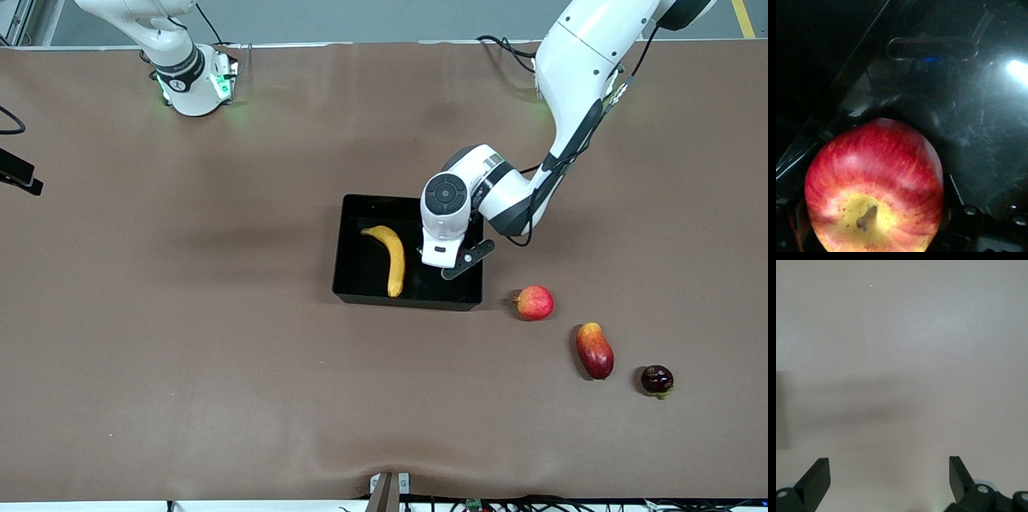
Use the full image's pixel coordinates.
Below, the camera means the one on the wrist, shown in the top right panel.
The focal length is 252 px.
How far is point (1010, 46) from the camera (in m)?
0.15
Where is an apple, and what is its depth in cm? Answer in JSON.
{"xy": [874, 186], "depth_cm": 10.8}
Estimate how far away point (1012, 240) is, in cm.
9.9
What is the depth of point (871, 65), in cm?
16.1
